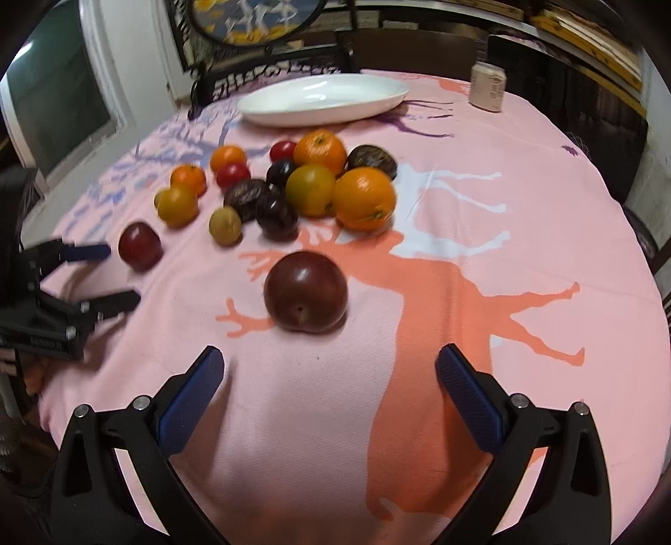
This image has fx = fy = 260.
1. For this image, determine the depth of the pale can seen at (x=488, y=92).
29.8 centimeters.
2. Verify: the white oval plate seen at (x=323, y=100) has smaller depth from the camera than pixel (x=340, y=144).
No.
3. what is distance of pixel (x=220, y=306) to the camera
14.3 centimeters.
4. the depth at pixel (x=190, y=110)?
42.4 centimeters.
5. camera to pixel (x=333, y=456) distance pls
9.1 centimeters.
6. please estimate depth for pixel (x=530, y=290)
12.7 centimeters.
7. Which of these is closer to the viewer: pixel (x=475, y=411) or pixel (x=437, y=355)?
Pixel (x=475, y=411).
